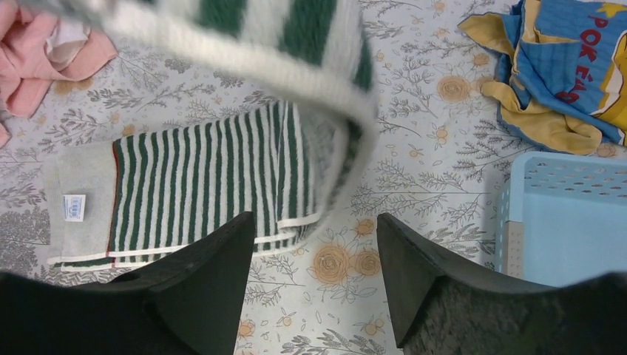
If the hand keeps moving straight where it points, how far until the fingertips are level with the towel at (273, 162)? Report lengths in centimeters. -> About 19.9 centimeters.
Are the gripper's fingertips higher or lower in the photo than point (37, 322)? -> The gripper's fingertips are higher in the photo.
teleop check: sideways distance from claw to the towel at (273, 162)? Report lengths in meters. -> 0.056 meters left to line up with the towel at (273, 162).
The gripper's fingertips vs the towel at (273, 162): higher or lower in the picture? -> The gripper's fingertips are lower in the picture.
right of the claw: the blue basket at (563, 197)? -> Yep
